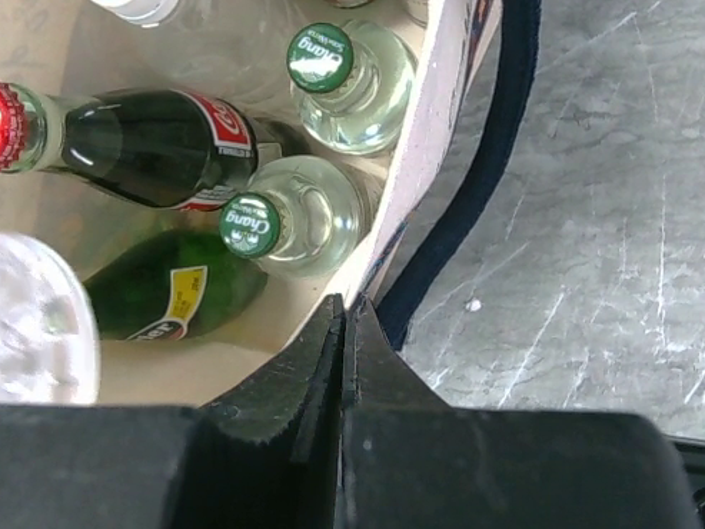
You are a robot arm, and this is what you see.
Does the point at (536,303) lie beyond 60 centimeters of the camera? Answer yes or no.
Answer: no
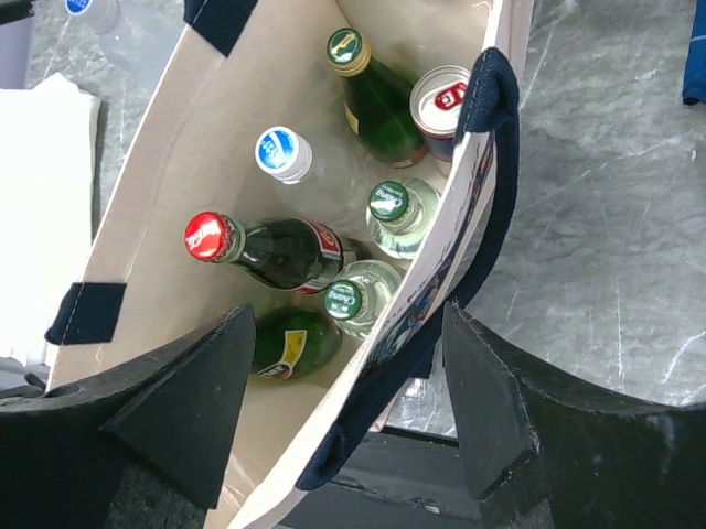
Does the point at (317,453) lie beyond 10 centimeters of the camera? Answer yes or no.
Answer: yes
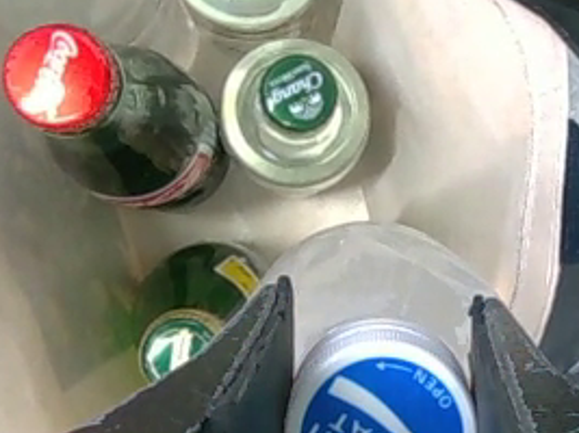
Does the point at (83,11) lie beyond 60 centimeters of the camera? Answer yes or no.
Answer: no
